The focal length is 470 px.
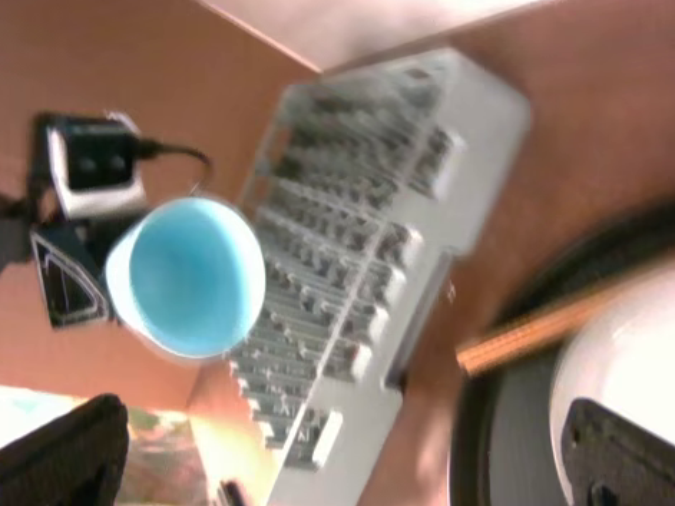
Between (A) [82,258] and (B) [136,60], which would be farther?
(B) [136,60]

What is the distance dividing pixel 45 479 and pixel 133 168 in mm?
285

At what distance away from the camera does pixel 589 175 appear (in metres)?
0.375

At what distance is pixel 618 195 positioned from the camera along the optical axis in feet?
1.147

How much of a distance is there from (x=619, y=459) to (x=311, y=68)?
0.965 metres

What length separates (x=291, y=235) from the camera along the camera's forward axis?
28.53 inches

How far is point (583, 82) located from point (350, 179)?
331 millimetres

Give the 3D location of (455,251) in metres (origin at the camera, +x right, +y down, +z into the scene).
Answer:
(0.115, -0.001, 0.452)

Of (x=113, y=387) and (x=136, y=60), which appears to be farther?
(x=113, y=387)

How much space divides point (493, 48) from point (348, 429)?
45.0cm

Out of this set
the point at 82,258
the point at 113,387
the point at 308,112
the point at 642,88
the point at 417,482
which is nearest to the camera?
the point at 82,258

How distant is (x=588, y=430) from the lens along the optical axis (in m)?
0.085

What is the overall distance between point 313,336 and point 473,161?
267mm

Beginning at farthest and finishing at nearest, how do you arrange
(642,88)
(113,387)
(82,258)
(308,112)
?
1. (113,387)
2. (308,112)
3. (642,88)
4. (82,258)

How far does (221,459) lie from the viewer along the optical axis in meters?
0.788

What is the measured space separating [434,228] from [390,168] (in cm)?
17.9

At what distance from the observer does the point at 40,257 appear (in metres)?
0.287

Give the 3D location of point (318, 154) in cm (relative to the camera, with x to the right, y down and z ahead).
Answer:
(-2.9, -15.9, 75.0)

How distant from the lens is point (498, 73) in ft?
1.682

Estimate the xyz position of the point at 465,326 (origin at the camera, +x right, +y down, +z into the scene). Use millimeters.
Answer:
(120, 69, 436)

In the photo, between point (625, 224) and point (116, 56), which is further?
point (116, 56)

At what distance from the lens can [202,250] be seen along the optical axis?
0.255m

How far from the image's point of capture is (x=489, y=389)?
0.382 m
